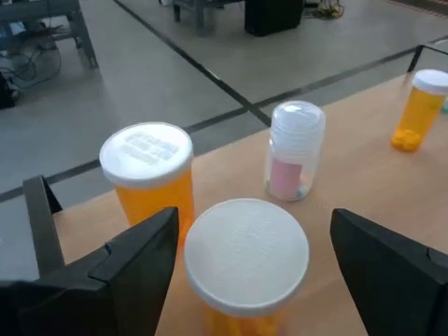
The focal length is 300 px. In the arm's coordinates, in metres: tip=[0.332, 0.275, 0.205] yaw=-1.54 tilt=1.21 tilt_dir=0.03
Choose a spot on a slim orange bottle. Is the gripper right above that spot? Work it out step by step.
Slim orange bottle: pixel (433, 83)
Where the gripper would land: (259, 241)
Offset right in the image: about 0.130 m
Offset up in the image: about 0.128 m
Image right, in the arm's axes = (cos(yaw), sin(yaw)) = (cos(-1.54), sin(-1.54)) = (0.031, -1.000)
Image up, in the arm's axes = (-sin(yaw), cos(yaw)) = (1.000, 0.031)
Move = offset right * image right + offset up * image up = 0.130 * (0.031, -1.000) + 0.128 * (1.000, 0.031) = (0.132, -0.126) m
Target = tip + move = (0.332, 0.275) + (0.132, -0.126) = (0.464, 0.149) m
Length of the move = sqrt(0.132^2 + (-0.126)^2) = 0.182 m
Lined up (within 0.02 m)? 0.182 >= 0.02, so no
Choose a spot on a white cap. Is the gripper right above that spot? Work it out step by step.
White cap: pixel (145, 157)
Where the gripper would land: (259, 241)
Offset right in the image: about -0.054 m
Offset up in the image: about 0.045 m
Image right, in the arm's axes = (cos(yaw), sin(yaw)) = (cos(-1.54), sin(-1.54)) = (0.031, -1.000)
Image up, in the arm's axes = (-sin(yaw), cos(yaw)) = (1.000, 0.031)
Move = offset right * image right + offset up * image up = -0.054 * (0.031, -1.000) + 0.045 * (1.000, 0.031) = (0.043, 0.055) m
Target = tip + move = (0.332, 0.275) + (0.043, 0.055) = (0.375, 0.330) m
Length of the move = sqrt(0.043^2 + 0.055^2) = 0.070 m
Lined up (within 0.02 m)? 0.070 >= 0.02, so no
